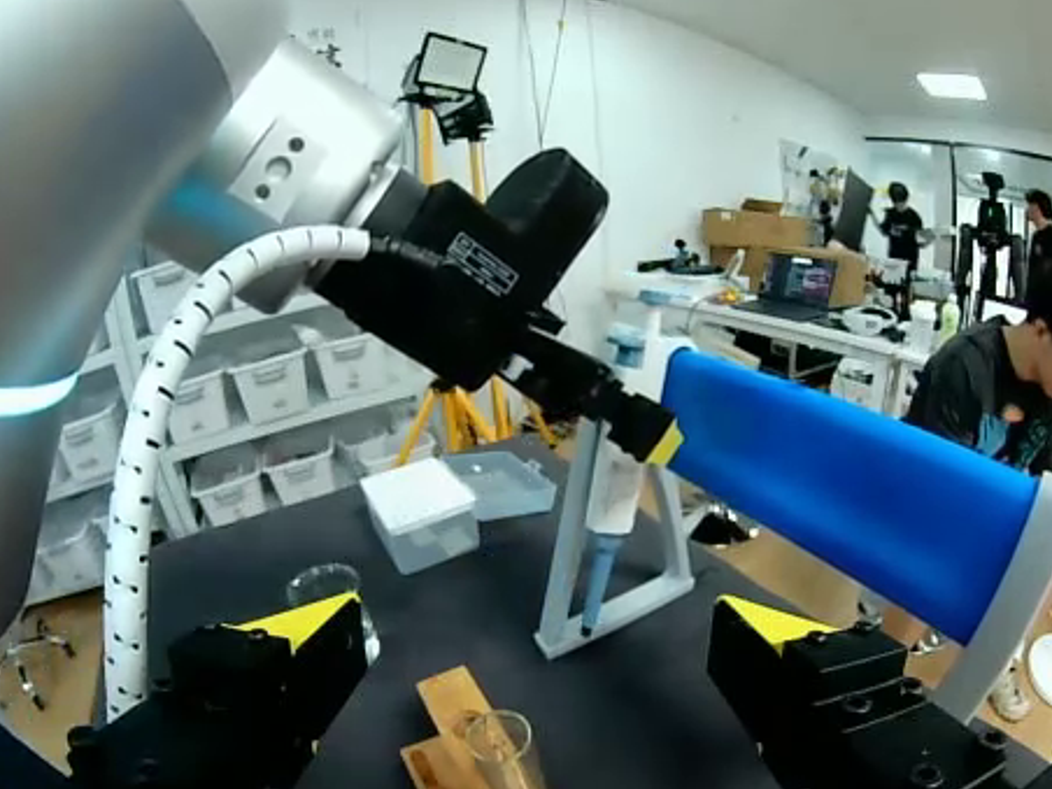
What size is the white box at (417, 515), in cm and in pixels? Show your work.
True size ≈ 11.6 cm
Endpoints: (375, 530), (474, 496)
Size in the image = √((474 - 375)² + (530 - 496)²) = 105 px
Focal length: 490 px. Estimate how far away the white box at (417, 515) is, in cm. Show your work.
Depth = focal length × true size / size in the image = 490 × 11.6 / 105 = 54.1 cm
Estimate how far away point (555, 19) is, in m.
2.089
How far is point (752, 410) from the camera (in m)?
0.227
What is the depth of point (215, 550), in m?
0.550
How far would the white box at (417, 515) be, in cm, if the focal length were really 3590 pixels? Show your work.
Depth = focal length × true size / size in the image = 3590 × 11.6 / 105 = 396.6 cm
